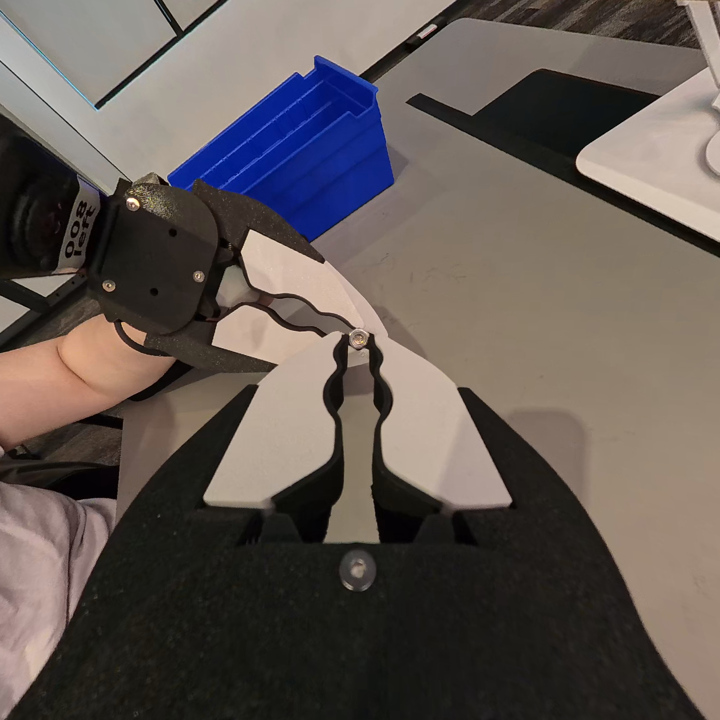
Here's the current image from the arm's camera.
(1) Pixel [264, 74] from pixel [695, 328], distance in meters? Answer in a sentence.
Solution: A straight line from pixel [264, 74] to pixel [695, 328] would be 2.849 metres long.
(2) What is the distance between the camera and pixel [265, 164] in meters? Answer in a sentence.
Solution: Looking through the camera, pixel [265, 164] is about 0.477 metres away.
(3) In terms of depth, which comes first from the camera: pixel [695, 328] or pixel [643, 122]? Answer in a sentence.
Solution: Between pixel [643, 122] and pixel [695, 328], the nearer to the camera turns out to be pixel [695, 328].
(4) Find the depth of pixel [474, 328]. [meters] Answer in a sentence.
Solution: By my estimate, pixel [474, 328] is 0.259 metres from the camera.
(5) how far away is pixel [264, 74] from the camera in this shot
[meters] Answer in a sentence.
Solution: The scene depth at pixel [264, 74] is 2.082 metres.
(6) Pick the nearer of pixel [121, 146] and pixel [282, 369]. Answer in a sentence.
Solution: From the camera's viewpoint, the closer of pixel [121, 146] and pixel [282, 369] is pixel [282, 369].
